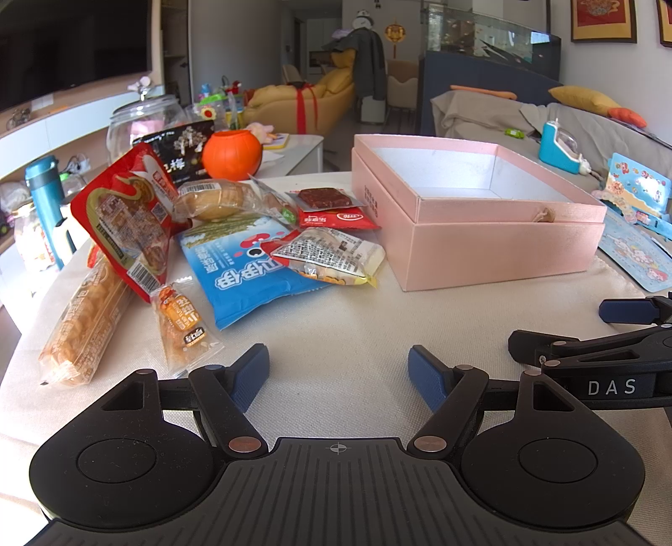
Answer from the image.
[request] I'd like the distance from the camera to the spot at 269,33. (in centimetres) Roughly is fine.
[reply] 379 centimetres or so.
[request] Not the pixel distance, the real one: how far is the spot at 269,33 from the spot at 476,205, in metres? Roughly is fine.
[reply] They're about 5.37 metres apart.
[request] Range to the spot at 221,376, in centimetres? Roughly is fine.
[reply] Close to 10 centimetres.
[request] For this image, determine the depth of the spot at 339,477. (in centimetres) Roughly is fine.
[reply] It's roughly 5 centimetres from the lens.
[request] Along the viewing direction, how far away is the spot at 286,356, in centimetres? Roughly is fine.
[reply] It's about 17 centimetres away.
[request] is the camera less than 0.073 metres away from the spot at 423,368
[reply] no
